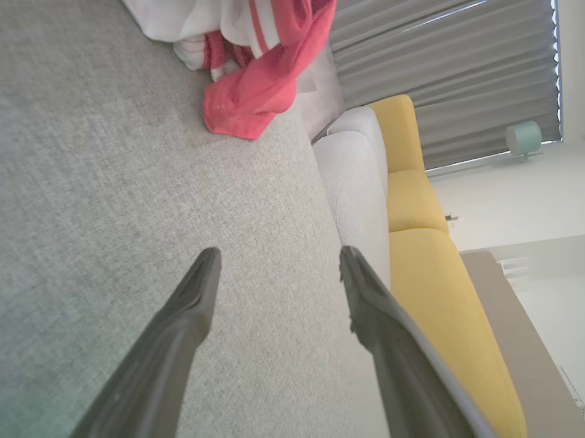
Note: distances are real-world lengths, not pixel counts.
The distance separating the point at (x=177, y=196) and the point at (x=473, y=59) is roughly 385cm.
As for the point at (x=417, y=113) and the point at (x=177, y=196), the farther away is the point at (x=417, y=113).
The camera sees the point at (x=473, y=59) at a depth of 309cm.
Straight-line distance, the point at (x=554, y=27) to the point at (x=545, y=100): 65cm.
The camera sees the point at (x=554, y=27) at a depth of 282cm.
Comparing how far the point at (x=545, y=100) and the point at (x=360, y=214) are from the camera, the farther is the point at (x=545, y=100).
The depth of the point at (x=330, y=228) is 38cm.
